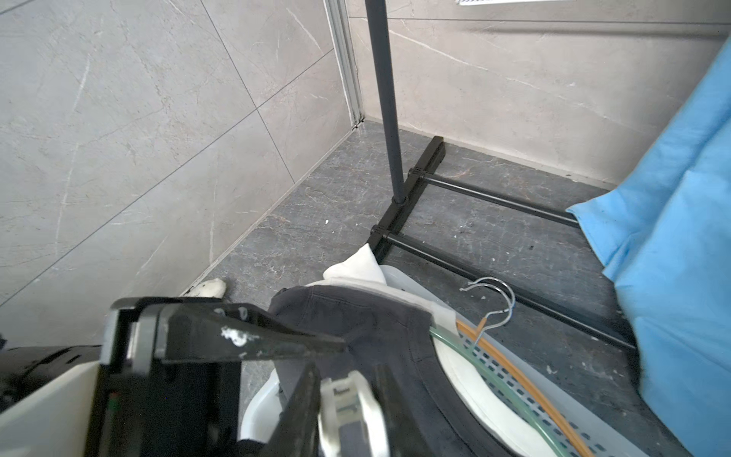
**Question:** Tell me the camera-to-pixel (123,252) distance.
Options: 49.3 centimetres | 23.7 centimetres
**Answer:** 49.3 centimetres

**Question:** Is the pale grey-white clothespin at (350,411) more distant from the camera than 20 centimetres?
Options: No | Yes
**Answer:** No

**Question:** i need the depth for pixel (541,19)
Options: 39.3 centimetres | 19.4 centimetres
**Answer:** 39.3 centimetres

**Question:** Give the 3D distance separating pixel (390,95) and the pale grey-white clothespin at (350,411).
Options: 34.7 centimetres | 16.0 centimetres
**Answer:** 34.7 centimetres

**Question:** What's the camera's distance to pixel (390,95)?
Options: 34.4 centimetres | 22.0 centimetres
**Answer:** 34.4 centimetres

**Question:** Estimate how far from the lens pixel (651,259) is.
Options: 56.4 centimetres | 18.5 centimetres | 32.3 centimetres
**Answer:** 32.3 centimetres

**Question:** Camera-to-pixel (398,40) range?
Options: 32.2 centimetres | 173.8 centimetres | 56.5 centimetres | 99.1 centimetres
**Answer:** 56.5 centimetres

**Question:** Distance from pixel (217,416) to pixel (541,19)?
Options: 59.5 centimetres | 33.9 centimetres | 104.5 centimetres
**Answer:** 59.5 centimetres

